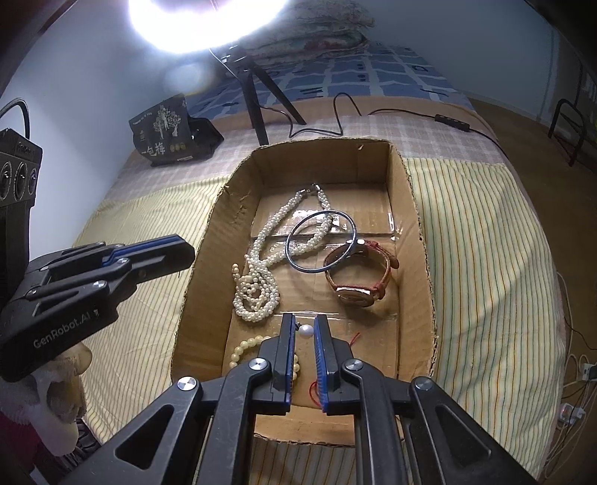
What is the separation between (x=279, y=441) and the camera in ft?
0.341

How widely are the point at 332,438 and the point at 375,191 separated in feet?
0.796

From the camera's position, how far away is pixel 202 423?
0.201 feet

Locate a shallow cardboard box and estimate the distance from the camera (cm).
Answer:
(399, 193), 20.0 cm

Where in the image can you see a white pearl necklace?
(256, 269)

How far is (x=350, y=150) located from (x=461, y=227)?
0.149 m

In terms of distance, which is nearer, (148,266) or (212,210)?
(148,266)

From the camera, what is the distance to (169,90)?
0.620 m

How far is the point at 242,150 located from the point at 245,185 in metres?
0.177

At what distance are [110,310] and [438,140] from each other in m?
0.432

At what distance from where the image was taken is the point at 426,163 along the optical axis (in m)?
0.259

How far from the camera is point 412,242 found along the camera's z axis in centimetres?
16.4

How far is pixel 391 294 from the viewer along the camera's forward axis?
19.0cm

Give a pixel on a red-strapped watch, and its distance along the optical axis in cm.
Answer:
[358, 279], 20.5 cm

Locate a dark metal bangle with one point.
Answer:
(321, 243)

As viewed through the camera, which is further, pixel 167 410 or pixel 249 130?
pixel 249 130

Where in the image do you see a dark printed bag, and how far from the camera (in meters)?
(167, 131), 0.357 meters

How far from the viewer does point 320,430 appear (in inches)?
4.60

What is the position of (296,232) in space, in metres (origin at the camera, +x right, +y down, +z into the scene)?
(-0.005, -0.028, 0.241)

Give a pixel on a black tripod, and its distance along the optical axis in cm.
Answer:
(254, 97), 29.5 cm

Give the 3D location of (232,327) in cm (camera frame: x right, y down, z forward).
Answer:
(-6.5, 6.5, 20.7)

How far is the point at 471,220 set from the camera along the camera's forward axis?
0.665ft

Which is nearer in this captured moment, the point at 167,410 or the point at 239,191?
the point at 167,410
